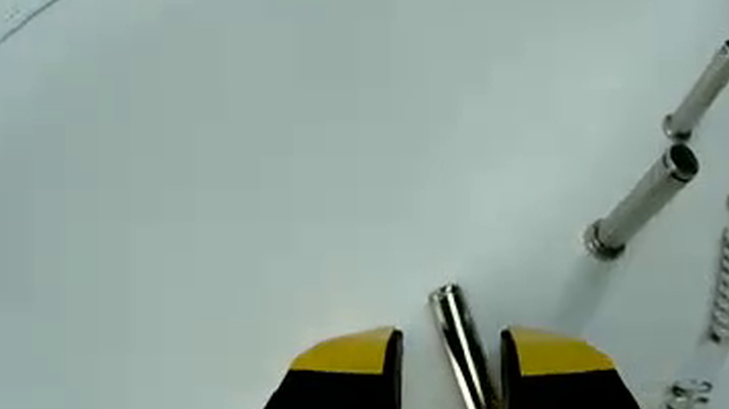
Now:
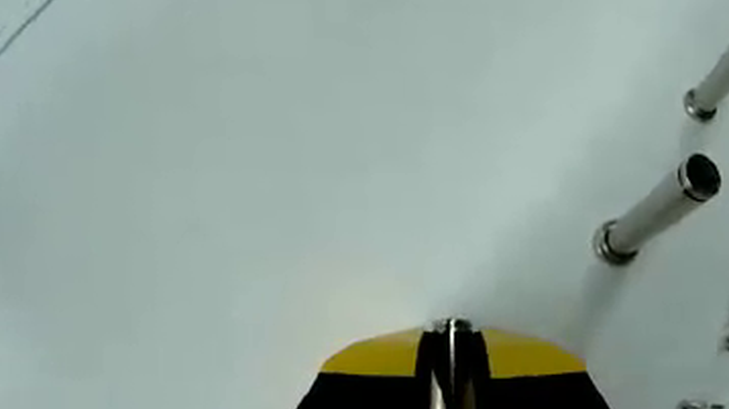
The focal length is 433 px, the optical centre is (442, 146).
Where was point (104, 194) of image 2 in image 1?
[117, 173]
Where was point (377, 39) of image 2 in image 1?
[391, 55]
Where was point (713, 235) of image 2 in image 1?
[691, 238]
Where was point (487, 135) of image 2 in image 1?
[490, 142]
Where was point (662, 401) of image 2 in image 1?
[654, 383]
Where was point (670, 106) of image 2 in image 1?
[651, 127]
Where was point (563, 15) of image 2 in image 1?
[556, 46]
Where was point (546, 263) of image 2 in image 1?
[544, 254]
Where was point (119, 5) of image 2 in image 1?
[139, 3]
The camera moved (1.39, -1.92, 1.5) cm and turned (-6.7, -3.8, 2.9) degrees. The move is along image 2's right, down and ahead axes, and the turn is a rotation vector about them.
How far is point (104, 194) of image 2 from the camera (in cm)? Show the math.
Same point in image 1: (117, 173)
Lens distortion: too large to triangulate
Estimated depth ≈ 14.0 cm
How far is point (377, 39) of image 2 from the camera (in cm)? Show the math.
Same point in image 1: (391, 55)
Lens distortion: small
Corrected for the turn = (391, 55) rotated by (6.7, 3.8, -2.9) degrees = (413, 3)
Parallax in x = 413 - 377 = 36 px
Pixels from centre = 413 - 442 = -29 px
Depth = (focal length · move right - pixels from centre · move ahead) / parallax = (433 · 1.39 - (-29) · 1.5) / 36 = (601.87 - (-43.5)) / 36 = 645.37 / 36 = 17.9 cm
